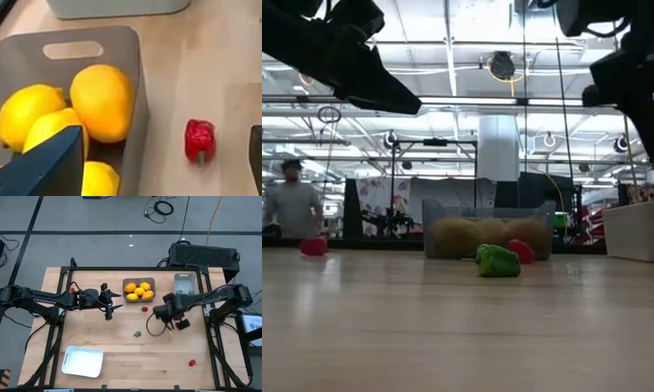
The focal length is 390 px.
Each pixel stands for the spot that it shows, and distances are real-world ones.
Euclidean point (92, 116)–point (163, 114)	78 mm.
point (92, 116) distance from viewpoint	312 mm.
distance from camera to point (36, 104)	331 mm.
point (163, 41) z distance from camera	432 mm.
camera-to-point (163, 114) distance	362 mm.
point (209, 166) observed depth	315 mm.
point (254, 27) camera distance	414 mm.
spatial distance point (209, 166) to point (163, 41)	167 mm.
